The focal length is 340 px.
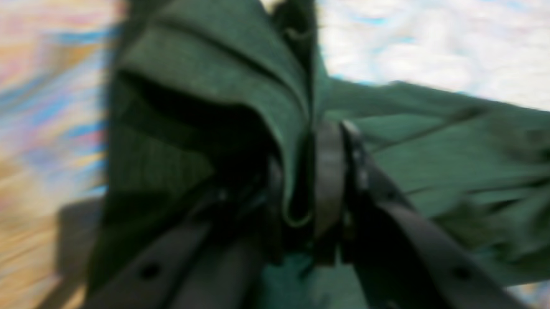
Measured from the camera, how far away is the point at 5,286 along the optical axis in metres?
0.170

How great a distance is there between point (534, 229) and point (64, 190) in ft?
1.041

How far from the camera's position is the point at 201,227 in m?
0.078

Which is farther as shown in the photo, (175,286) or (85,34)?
(85,34)

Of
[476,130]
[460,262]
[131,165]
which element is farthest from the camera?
[476,130]

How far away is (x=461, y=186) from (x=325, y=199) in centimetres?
17.7

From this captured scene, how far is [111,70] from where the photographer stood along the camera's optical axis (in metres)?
0.184

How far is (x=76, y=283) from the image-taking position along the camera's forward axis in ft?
0.582

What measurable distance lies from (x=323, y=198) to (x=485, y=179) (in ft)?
0.645

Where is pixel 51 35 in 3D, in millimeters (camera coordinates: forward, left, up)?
(179, 107, 58)

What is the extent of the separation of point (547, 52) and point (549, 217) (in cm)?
14.4

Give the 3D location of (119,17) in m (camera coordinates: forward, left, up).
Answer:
(0.186, 0.079, 0.070)

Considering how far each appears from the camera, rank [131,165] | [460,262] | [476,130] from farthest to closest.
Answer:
1. [476,130]
2. [131,165]
3. [460,262]

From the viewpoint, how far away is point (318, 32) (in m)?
0.215

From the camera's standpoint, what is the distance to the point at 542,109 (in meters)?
0.263

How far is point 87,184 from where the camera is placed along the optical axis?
18.0 centimetres

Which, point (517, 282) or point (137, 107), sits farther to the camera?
point (517, 282)

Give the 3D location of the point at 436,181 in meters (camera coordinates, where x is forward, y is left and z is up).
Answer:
(0.221, -0.112, -0.019)

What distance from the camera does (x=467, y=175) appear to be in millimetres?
228

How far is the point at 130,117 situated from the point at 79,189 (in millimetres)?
45

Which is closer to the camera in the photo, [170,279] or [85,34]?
[170,279]

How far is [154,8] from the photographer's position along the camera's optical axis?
191mm

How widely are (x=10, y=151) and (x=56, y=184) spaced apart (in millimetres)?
24
